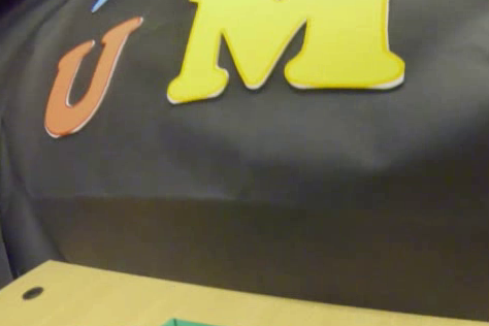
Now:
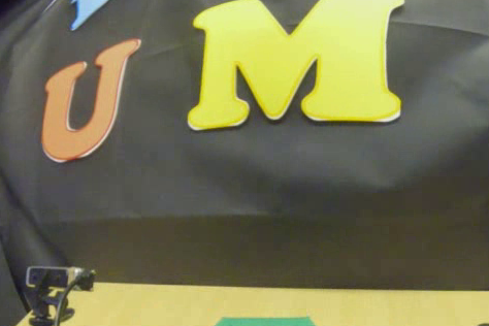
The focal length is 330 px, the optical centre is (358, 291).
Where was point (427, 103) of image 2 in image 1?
[440, 68]
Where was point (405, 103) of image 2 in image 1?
[411, 67]
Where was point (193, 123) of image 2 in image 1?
[171, 95]
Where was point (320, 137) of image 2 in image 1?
[305, 108]
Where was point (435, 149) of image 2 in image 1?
[450, 124]
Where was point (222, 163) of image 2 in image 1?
[195, 138]
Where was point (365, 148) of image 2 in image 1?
[358, 121]
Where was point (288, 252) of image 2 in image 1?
[262, 250]
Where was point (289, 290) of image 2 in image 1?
[264, 297]
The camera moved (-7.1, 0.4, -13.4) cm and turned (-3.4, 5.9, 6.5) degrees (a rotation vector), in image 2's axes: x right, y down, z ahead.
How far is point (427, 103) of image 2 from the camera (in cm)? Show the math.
Match in image 1: (440, 68)
Lens distortion: too large to triangulate
Estimated depth: about 40.3 cm
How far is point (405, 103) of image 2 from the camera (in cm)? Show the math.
Match in image 1: (411, 67)
Lens distortion: too large to triangulate
Estimated depth: about 40.7 cm
